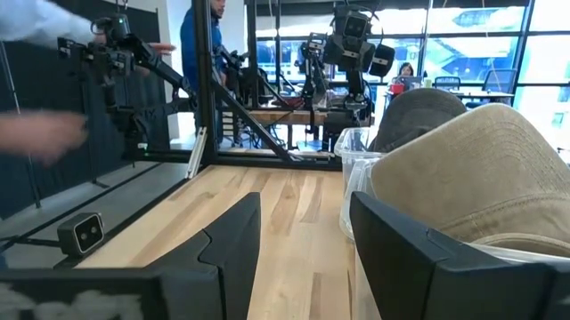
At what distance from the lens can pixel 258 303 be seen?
1.082 ft

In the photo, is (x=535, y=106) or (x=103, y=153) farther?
(x=535, y=106)

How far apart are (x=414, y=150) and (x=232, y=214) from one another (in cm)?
18.7

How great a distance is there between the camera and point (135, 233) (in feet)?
1.555

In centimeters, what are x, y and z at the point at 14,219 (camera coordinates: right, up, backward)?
(-215.8, -47.4, -230.1)

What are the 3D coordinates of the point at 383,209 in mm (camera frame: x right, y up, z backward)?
(31, -15, -90)

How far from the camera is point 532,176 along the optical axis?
0.211 meters

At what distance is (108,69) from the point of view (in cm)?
74.5

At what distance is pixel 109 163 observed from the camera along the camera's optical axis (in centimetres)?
315.2

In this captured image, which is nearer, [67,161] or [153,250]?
[153,250]

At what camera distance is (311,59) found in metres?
0.644

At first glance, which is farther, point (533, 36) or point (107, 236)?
point (533, 36)

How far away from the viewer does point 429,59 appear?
4172mm

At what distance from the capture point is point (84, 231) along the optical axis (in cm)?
40.5

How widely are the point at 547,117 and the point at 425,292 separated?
5439 mm

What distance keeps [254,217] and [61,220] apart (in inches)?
113.08

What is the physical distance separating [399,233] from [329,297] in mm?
302

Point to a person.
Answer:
[189,46]
